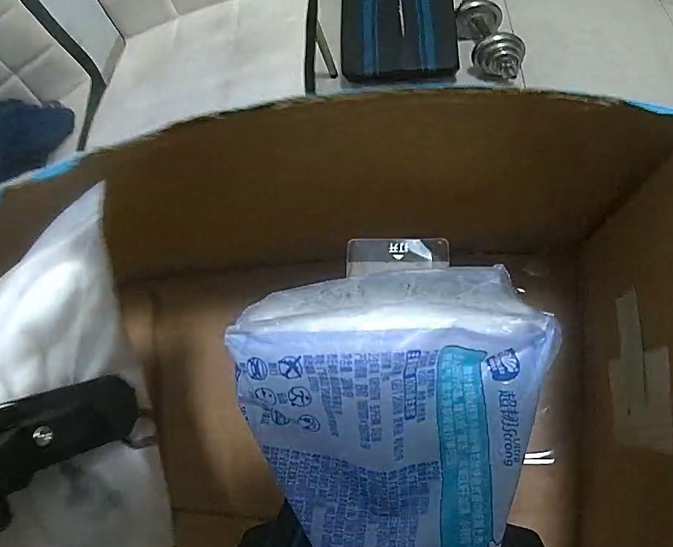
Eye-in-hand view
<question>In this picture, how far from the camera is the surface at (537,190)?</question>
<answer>Approximately 13.3 centimetres.</answer>
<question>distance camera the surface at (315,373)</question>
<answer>The depth is 8.1 centimetres.</answer>
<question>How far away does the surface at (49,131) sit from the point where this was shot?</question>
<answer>The surface at (49,131) sits about 75.9 centimetres away.</answer>
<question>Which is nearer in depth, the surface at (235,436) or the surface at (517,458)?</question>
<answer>The surface at (517,458) is closer.</answer>
